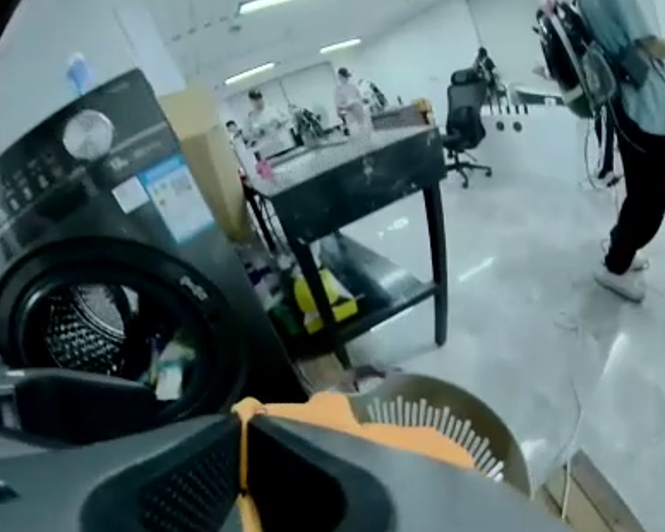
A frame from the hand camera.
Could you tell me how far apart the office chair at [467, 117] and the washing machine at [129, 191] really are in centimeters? 304.3
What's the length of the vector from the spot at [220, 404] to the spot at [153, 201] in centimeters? 42.3
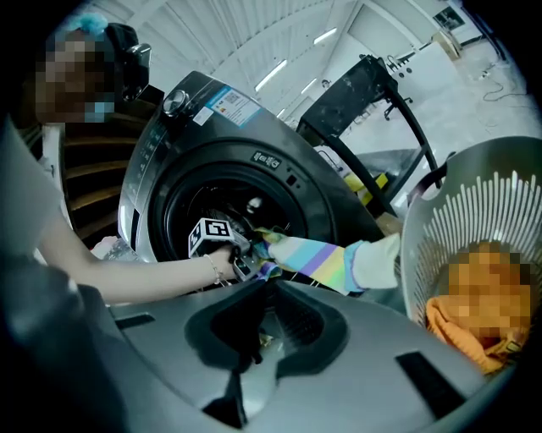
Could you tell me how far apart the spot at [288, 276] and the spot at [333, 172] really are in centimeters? 29.0
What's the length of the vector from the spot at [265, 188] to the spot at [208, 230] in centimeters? 14.5
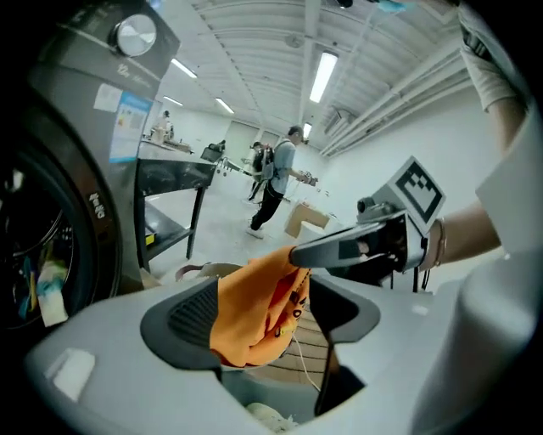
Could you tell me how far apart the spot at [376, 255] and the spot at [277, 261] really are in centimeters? 10.1
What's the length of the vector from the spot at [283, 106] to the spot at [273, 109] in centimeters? 48.6
